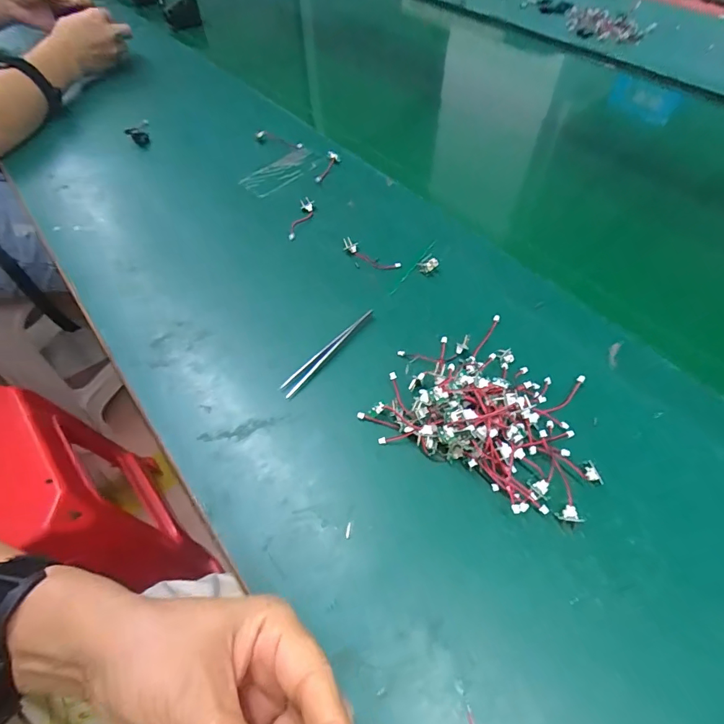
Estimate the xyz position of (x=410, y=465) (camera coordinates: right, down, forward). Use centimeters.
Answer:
(3.4, 7.2, 30.3)

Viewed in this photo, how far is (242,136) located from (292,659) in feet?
2.037

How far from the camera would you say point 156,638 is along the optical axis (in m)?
0.193

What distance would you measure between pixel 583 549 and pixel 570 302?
0.713 feet

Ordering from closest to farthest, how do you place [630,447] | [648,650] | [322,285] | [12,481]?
[648,650]
[630,447]
[322,285]
[12,481]

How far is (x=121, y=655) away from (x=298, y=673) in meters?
0.078

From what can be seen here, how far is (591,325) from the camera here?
0.380 meters

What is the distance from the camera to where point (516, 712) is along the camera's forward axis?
0.224 m

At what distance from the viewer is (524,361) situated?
1.157 feet

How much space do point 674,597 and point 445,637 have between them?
5.48 inches

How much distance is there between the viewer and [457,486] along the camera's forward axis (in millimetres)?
295

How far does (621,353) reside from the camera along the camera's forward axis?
0.360m

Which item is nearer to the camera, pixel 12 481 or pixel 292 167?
pixel 292 167

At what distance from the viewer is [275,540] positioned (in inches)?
10.89

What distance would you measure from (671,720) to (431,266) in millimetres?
349

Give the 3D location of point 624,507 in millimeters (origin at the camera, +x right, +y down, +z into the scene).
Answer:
(173, 96, 286)

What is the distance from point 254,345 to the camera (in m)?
0.381

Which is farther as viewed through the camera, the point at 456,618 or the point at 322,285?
the point at 322,285

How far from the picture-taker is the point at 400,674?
0.233 metres

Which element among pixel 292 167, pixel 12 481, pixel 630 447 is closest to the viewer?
pixel 630 447

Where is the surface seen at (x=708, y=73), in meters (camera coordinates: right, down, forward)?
(0.641, -0.533, 0.802)

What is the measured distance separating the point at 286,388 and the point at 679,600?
287 mm

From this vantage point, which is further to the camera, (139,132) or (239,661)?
(139,132)
